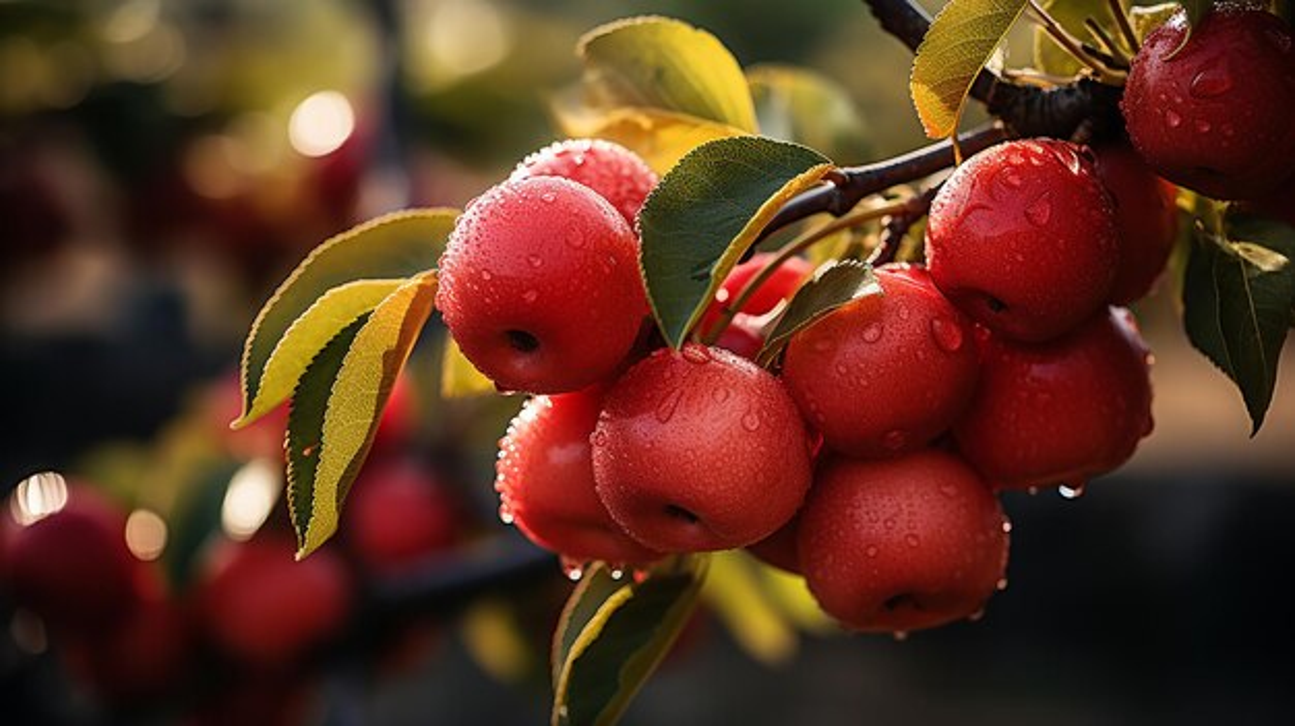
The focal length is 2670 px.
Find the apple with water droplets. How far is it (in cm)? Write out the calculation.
Position in the image: (700, 451)
Edges: (594, 431), (809, 474)
Span in the image = √((809 - 594)² + (474 - 431)²) = 219 px
Physical span ≈ 4.8 cm
Distance from the camera = focal length × physical span / span in the image = 2670 × 4.8 / 219 = 58.5 cm
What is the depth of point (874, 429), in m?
0.601
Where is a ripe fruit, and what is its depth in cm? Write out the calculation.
Position in the image: (543, 286)
Edges: (514, 183), (569, 389)
Span in the image = √((569 - 514)² + (389 - 183)²) = 213 px
Physical span ≈ 4.7 cm
Distance from the camera = focal length × physical span / span in the image = 2670 × 4.7 / 213 = 58.9 cm
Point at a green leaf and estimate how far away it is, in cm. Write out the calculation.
Position in the image: (346, 406)
Edges: (298, 555), (418, 276)
Span in the image = √((418 - 298)² + (555 - 276)²) = 304 px
Physical span ≈ 7.0 cm
Distance from the camera = focal length × physical span / span in the image = 2670 × 7.0 / 304 = 61.5 cm
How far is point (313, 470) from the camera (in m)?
0.621
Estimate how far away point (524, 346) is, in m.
0.594
